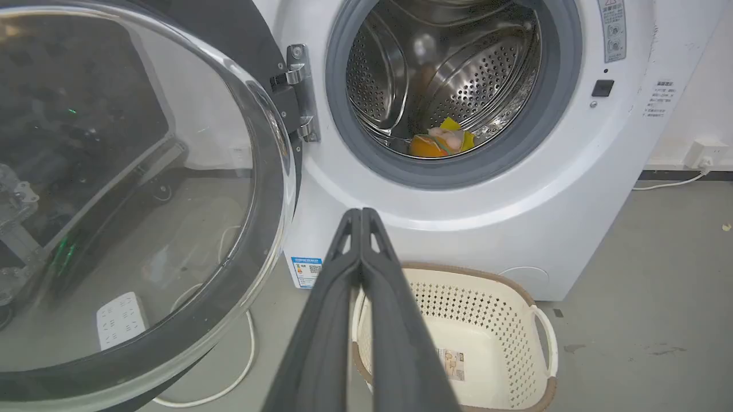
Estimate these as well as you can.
how much farther the surface at (x=638, y=209) is than the surface at (x=450, y=367) (millimetres): 319
greater camera distance (the surface at (x=275, y=69), the surface at (x=583, y=339)): surface at (x=583, y=339)
distance camera to the surface at (x=420, y=31) (millimetres): 675
